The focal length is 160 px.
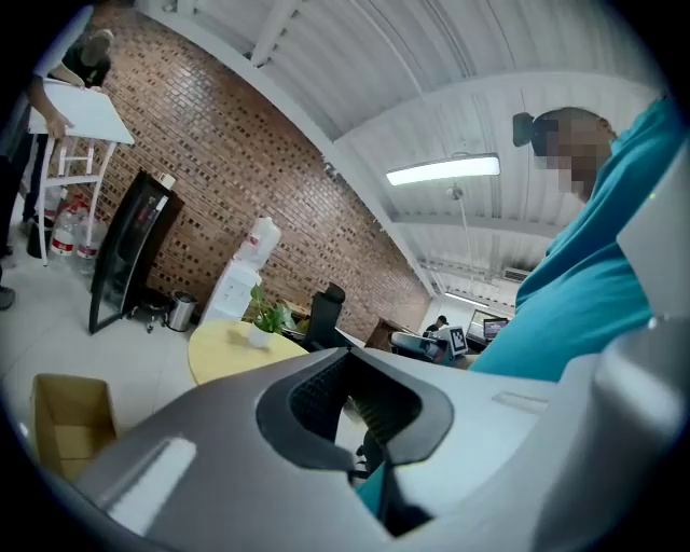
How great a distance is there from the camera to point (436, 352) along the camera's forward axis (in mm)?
318

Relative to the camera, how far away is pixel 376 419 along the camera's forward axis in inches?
3.05

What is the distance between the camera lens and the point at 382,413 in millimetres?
75

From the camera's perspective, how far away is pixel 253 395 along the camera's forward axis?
0.187 feet

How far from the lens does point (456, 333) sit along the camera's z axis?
34.2 centimetres

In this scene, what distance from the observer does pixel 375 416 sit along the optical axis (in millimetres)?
79

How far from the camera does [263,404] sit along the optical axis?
53mm

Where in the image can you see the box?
(70, 422)
